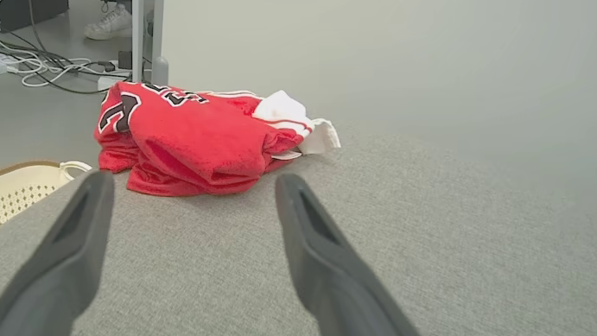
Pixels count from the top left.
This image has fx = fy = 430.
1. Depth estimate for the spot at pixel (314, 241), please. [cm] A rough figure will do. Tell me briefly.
The camera sees the spot at pixel (314, 241) at a depth of 8cm.
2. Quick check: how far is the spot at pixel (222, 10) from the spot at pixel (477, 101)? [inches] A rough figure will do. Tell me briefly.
Going straight from the spot at pixel (222, 10) to the spot at pixel (477, 101) covers 20in.
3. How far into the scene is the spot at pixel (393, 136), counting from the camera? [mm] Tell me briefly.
The distance from the camera to the spot at pixel (393, 136) is 498mm.
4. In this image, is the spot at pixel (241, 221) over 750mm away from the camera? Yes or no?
no
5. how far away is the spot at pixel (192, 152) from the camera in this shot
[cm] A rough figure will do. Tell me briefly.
The spot at pixel (192, 152) lies at roughly 30cm from the camera.
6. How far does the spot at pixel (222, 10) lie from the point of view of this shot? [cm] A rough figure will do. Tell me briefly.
The spot at pixel (222, 10) sits 87cm from the camera.
